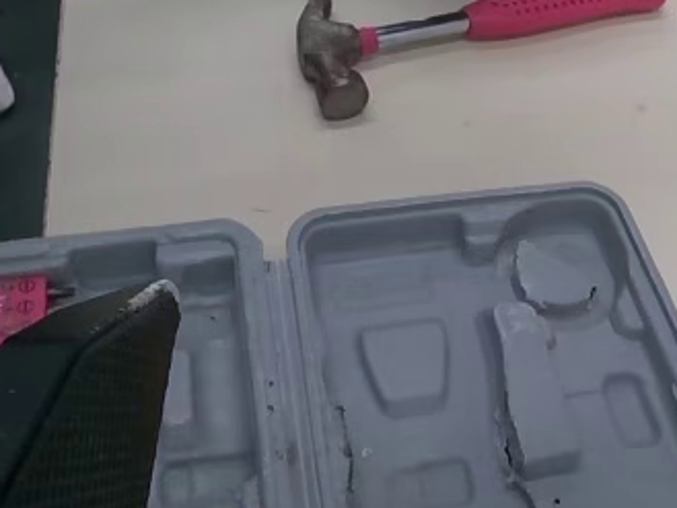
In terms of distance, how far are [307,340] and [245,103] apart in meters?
0.141

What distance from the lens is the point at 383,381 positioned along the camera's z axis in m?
0.251

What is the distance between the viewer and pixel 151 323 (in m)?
0.092

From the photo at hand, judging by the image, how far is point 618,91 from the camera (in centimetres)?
34.4

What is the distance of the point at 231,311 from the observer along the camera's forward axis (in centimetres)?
26.0

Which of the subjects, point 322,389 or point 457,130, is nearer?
point 322,389

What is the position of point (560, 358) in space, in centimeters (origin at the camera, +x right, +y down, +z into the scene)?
(7.2, 3.4, 25.6)

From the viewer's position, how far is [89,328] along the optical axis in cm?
7.9

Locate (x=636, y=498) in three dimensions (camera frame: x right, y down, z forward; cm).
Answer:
(8.7, 7.1, 22.6)

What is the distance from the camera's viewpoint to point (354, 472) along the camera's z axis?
23.3 cm

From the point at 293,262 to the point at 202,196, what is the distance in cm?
6.8

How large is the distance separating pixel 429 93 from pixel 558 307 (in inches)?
4.91

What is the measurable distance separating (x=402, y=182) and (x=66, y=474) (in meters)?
0.257

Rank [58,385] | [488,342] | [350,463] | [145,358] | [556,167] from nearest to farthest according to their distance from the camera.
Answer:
[58,385]
[145,358]
[350,463]
[488,342]
[556,167]

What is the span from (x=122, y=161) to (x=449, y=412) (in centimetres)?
16.9

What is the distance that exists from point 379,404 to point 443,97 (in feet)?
0.506

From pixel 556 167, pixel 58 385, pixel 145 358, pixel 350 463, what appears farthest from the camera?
pixel 556 167

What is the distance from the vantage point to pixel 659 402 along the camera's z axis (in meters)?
0.245

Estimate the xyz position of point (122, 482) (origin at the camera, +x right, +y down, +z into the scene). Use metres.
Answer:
(-0.022, 0.023, 0.082)

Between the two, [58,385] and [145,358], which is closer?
[58,385]

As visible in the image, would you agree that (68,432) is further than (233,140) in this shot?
No

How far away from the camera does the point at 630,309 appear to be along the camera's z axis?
10.23 inches

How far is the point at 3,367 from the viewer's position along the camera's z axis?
0.239 ft
